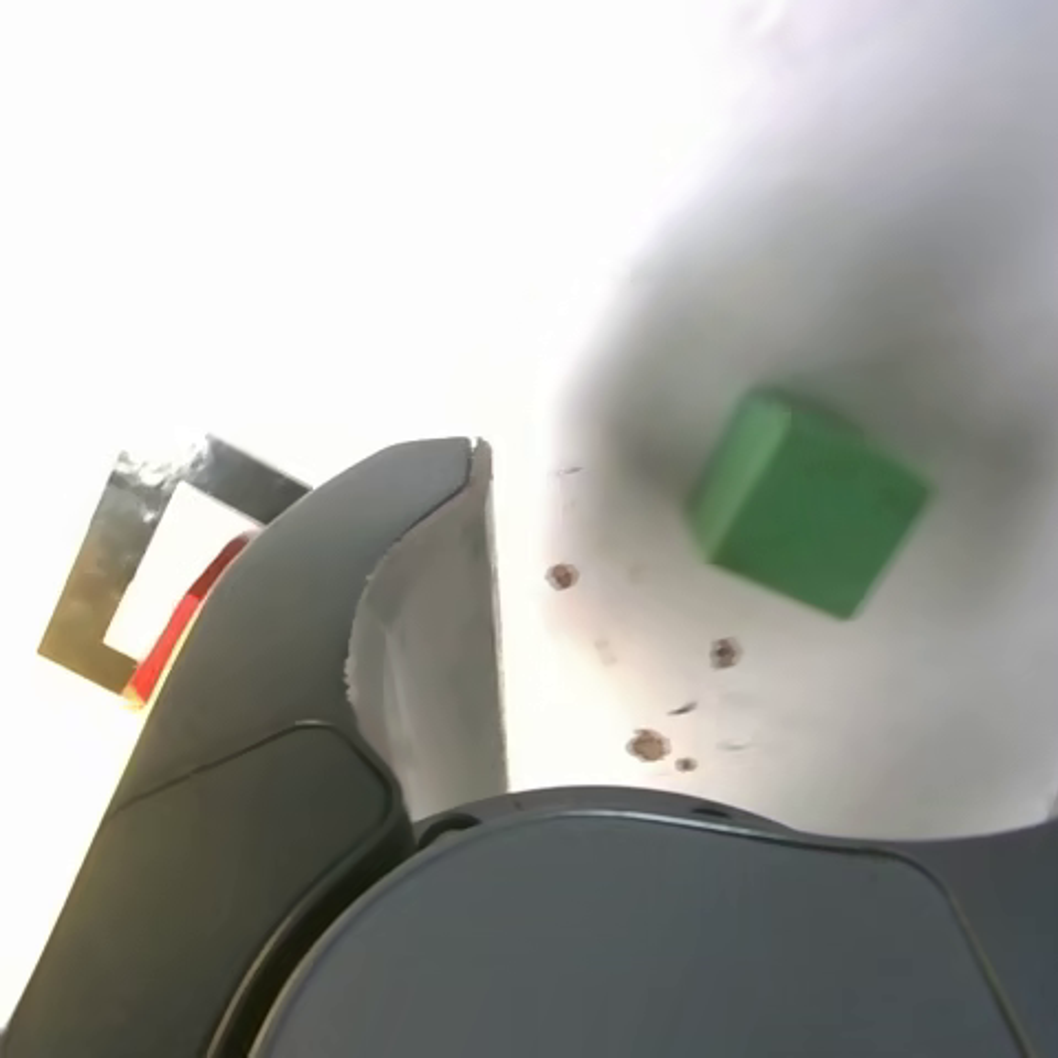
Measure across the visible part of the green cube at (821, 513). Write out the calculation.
Actual span: about 5.3 cm
Edge pixels: (712, 454), (896, 555)
Apparent span = sqrt((896 - 712)^2 + (555 - 454)^2) = 210 px
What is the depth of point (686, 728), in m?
0.268
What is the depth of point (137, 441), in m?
0.243
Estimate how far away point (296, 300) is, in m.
0.226
